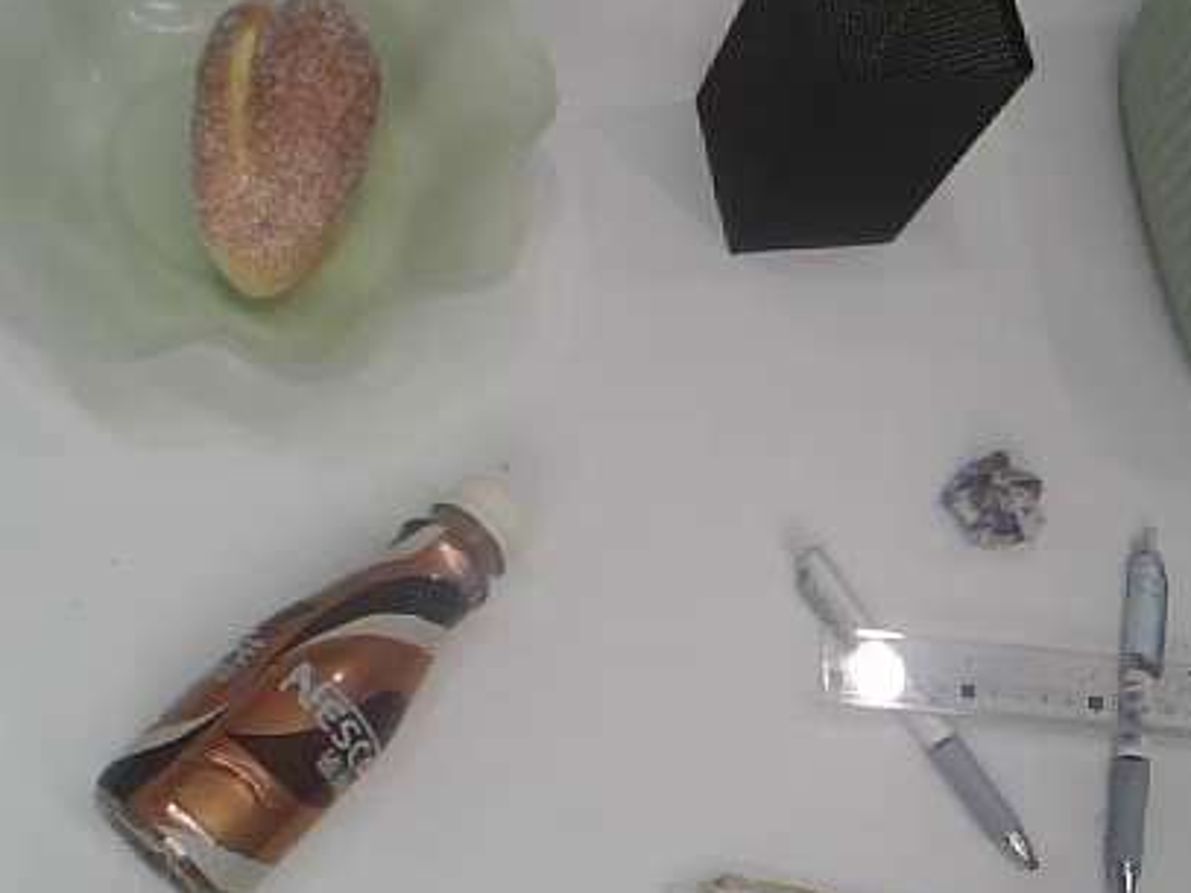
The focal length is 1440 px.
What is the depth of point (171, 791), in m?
0.41
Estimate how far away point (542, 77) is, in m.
0.51
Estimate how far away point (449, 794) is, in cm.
48.8
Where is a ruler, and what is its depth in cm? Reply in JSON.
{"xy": [1057, 689], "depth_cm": 53.5}
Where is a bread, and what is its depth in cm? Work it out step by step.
Pixel: (285, 118)
Opposite edges: (194, 146), (367, 146)
Span in the image = 367 − 194 = 173 px
Real span ≈ 5.7 cm
Distance = focal length × real span ÷ span in the image = 1440 × 5.7 ÷ 173 = 47.4 cm
